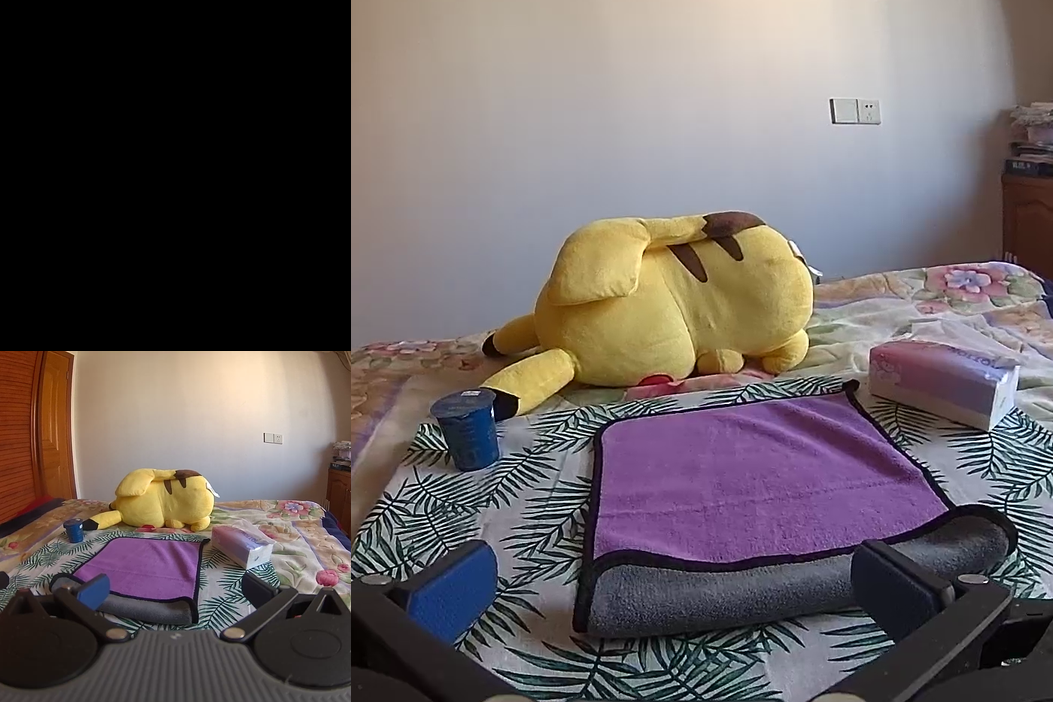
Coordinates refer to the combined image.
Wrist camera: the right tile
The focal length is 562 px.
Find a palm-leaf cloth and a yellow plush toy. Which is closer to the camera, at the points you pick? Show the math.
Palm-leaf cloth: pixel (538, 512), depth ≈ 46.0 cm
Yellow plush toy: pixel (673, 300), depth ≈ 72.2 cm
Depths: 46.0 < 72.2
Answer: palm-leaf cloth
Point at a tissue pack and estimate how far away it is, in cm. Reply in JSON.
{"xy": [944, 384], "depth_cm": 52.7}
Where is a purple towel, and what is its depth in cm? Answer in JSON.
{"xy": [764, 474], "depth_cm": 47.5}
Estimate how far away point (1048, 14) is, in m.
1.338
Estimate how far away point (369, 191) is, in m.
1.517
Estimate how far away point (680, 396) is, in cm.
65.3
